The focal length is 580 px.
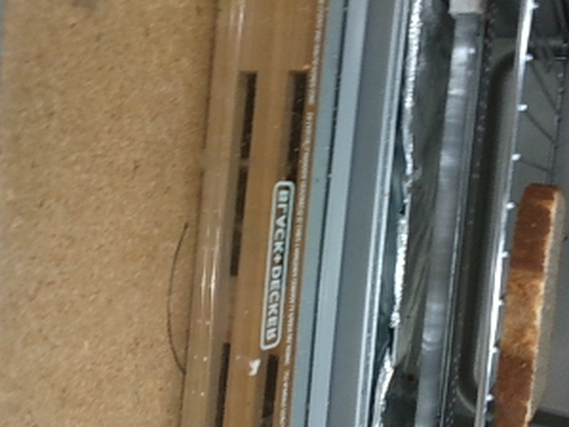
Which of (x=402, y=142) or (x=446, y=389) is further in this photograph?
(x=446, y=389)

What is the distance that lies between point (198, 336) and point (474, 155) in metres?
0.185

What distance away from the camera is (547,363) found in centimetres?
28.3

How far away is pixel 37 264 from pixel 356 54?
0.141 metres

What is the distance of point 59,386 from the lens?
210 millimetres

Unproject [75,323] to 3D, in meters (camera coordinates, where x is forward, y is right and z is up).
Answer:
(0.213, -0.076, -0.040)

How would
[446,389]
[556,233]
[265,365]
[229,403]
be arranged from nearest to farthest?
1. [265,365]
2. [556,233]
3. [229,403]
4. [446,389]

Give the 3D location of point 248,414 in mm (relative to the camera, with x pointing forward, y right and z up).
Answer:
(254, -16, -87)

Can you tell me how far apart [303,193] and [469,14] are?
0.175 meters

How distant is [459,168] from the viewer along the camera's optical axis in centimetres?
33.4

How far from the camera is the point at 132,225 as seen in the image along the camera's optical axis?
0.759ft

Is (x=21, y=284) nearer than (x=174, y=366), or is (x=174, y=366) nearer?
(x=21, y=284)

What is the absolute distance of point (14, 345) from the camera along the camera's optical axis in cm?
19.2

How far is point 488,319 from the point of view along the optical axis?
0.220 metres

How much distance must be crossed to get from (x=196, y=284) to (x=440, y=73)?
0.183 m

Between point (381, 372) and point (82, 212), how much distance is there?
137mm

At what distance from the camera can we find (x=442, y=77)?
13.07 inches

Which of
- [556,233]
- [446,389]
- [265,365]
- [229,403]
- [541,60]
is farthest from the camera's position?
[541,60]

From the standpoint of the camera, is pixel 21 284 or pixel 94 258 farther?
pixel 94 258

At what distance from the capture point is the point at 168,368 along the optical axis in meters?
0.263

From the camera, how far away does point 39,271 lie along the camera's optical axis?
197 millimetres

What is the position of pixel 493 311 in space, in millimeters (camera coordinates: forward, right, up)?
(217, 78, -36)

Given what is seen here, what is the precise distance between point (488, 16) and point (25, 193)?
0.256m
